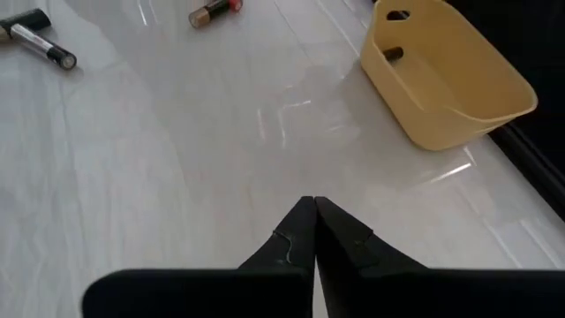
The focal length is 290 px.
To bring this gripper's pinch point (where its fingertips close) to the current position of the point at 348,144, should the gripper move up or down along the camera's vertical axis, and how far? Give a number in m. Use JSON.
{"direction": "up", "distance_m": 0.032}

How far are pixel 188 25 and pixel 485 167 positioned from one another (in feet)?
1.064

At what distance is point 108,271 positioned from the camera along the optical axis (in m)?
0.166

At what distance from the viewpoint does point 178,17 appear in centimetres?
29.0

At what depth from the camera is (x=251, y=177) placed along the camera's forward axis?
8.55 inches

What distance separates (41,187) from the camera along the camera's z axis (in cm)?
18.1

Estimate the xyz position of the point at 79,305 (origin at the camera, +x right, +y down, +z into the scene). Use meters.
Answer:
(-0.113, 0.079, 0.156)

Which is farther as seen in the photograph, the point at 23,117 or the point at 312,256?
the point at 23,117

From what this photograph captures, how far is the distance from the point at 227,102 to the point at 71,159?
12.0cm

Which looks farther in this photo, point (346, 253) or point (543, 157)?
point (543, 157)

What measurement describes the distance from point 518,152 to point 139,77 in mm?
362

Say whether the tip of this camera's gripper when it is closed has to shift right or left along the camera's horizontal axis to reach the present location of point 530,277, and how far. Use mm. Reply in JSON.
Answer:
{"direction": "right", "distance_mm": 19}

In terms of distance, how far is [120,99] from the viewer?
22.7cm

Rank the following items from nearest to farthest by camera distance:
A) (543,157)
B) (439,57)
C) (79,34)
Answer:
(79,34) < (543,157) < (439,57)

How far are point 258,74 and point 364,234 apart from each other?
0.228 metres

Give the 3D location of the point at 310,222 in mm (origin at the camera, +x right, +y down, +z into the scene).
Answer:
(7, 17, 81)

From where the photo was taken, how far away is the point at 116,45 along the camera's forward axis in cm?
25.4

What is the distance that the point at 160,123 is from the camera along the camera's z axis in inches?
8.81

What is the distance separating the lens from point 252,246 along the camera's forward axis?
19.2cm

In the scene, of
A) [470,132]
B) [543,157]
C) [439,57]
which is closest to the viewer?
[470,132]

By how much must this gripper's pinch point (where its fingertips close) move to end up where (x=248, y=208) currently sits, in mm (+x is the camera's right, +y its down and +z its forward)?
(-37, 16, 96)

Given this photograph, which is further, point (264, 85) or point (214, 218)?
point (264, 85)

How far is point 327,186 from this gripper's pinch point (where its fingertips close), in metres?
0.120

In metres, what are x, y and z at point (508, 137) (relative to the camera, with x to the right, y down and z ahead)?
(0.224, -0.023, 0.286)

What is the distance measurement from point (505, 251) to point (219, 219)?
0.758ft

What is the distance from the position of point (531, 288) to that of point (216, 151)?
0.206 metres

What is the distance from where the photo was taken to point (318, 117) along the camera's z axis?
0.263m
